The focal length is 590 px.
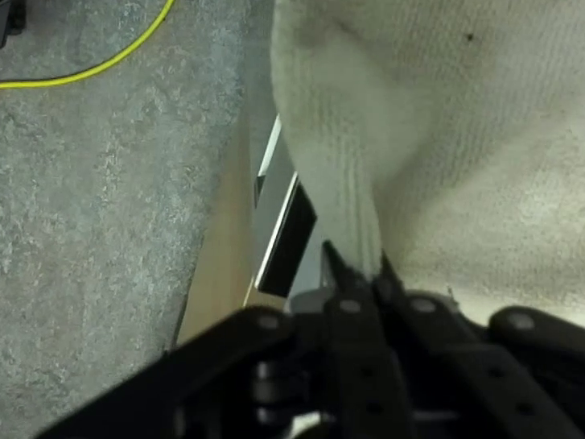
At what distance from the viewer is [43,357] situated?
112.4 cm

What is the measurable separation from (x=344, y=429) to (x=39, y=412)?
1268 mm

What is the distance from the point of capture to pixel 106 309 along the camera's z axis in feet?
3.594

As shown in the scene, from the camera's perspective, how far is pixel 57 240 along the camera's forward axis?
1.028 meters

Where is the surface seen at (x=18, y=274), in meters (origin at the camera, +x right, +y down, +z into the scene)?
(-0.503, 0.101, 1.049)

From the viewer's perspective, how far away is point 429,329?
0.121 metres

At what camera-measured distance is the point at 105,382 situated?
1159 mm

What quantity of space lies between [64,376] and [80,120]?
52.7 centimetres

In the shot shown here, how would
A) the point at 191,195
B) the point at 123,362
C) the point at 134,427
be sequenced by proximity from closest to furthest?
the point at 134,427 → the point at 191,195 → the point at 123,362

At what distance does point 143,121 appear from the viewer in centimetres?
96.0

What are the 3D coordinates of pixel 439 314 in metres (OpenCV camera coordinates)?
(0.031, 0.020, 0.128)

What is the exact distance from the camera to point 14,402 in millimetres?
1162

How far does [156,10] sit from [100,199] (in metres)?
0.335

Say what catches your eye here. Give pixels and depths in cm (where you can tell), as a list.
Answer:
- floor (27, 194): 99.0 cm
- cloth (526, 114)

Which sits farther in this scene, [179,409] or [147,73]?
[147,73]

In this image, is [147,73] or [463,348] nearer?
[463,348]

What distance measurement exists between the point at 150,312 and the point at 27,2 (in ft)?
1.906

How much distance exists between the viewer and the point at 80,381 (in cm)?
115.6
